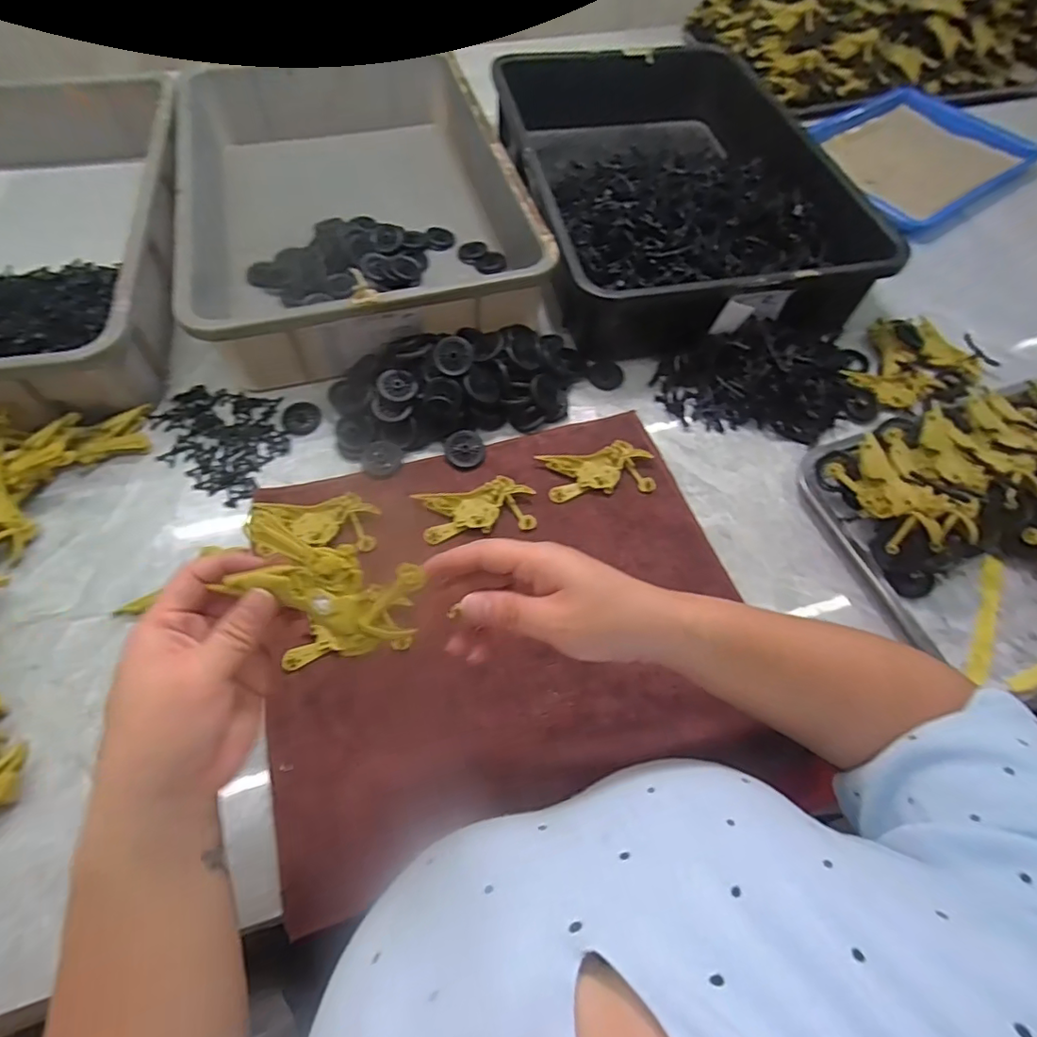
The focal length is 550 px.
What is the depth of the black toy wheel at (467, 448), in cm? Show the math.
Opposite edges: (442, 450), (486, 450)
Actual size ≈ 4.1 cm
Size in pixels = 486 - 442 = 44 px
Depth = focal length × actual size / size in pixels = 550 × 4.1 / 44 = 51.2 cm
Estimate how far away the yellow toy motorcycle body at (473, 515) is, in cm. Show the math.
Opposite edges: (423, 507), (535, 491)
Actual size ≈ 10.2 cm
Size in pixels = √((535 - 423)² + (507 - 491)²) = 113 px
Depth = focal length × actual size / size in pixels = 550 × 10.2 / 113 = 49.6 cm
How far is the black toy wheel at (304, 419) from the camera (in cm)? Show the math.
Opposite edges: (281, 419), (322, 419)
Actual size ≈ 4.1 cm
Size in pixels = 322 - 281 = 41 px
Depth = focal length × actual size / size in pixels = 550 × 4.1 / 41 = 55.0 cm
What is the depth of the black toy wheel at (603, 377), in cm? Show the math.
Opposite edges: (586, 376), (624, 376)
Actual size ≈ 4.1 cm
Size in pixels = 624 - 586 = 38 px
Depth = focal length × actual size / size in pixels = 550 × 4.1 / 38 = 59.3 cm
